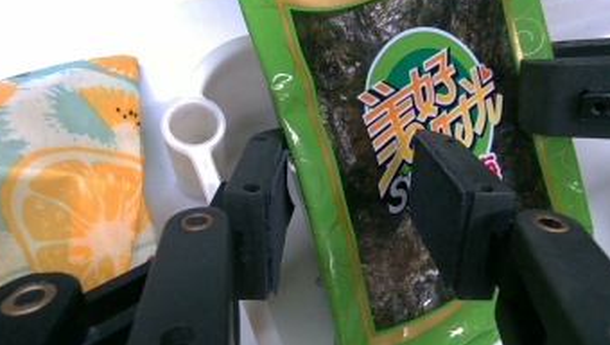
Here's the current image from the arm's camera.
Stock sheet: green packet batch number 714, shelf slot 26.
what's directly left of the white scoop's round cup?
The cloth-like item with the orange-slice print is to the left of the cup.
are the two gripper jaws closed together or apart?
Apart
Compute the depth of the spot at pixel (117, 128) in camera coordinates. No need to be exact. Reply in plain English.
The camera is 0.12 m from the spot at pixel (117, 128).
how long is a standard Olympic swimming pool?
A standard Olympic swimming pool is 50 metres long.
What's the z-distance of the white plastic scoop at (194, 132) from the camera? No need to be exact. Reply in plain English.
Its depth is about 0.10 m.
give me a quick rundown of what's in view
A black gripper is positioned over a green-edged packet with Chinese lettering and a dark, seaweed-like middle. To the left are a white plastic scoop and a cloth-like item with an orange-slice print. The surface underneath is white.
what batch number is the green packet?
The green packet is batch number 714.
